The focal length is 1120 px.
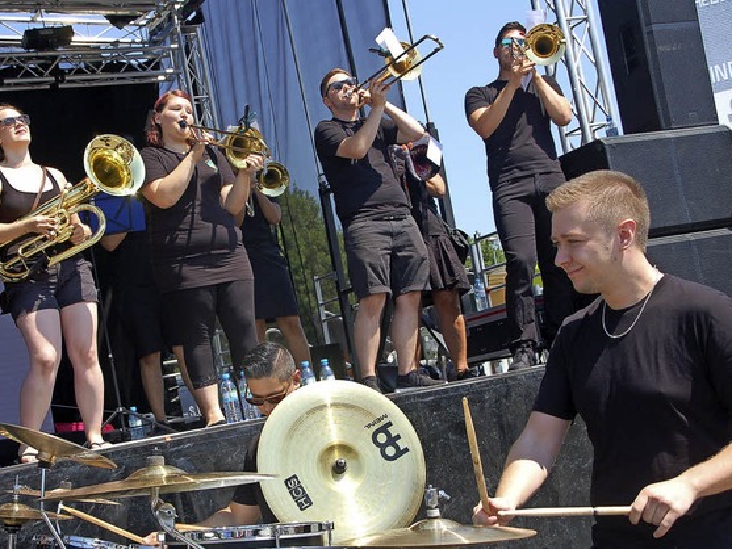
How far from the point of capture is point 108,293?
890 cm

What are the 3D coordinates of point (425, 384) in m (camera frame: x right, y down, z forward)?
(0.30, 0.56, 5.67)

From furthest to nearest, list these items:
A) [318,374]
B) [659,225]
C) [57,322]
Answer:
[318,374], [659,225], [57,322]

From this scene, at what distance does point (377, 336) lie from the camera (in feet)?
18.9

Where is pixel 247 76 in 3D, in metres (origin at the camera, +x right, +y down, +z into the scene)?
(-1.22, -2.04, 11.52)

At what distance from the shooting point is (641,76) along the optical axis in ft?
21.0

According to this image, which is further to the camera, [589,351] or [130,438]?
[130,438]

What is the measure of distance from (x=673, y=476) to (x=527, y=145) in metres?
3.41

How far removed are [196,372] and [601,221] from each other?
290cm

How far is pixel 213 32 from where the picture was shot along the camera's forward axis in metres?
11.7

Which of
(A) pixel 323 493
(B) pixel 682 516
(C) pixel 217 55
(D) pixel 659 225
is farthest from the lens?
(C) pixel 217 55

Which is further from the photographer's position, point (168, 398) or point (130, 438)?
point (168, 398)

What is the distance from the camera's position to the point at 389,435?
4.18 metres

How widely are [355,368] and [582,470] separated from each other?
1396 mm

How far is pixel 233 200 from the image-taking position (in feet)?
19.0

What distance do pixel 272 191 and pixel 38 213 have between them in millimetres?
2207

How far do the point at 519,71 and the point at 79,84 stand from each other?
5192mm

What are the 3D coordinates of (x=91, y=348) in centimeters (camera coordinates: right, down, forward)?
(-128, 35, 520)

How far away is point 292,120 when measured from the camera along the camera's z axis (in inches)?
423

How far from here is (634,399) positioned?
9.69ft

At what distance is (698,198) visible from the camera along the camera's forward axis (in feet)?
20.2

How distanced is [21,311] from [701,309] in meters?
3.30
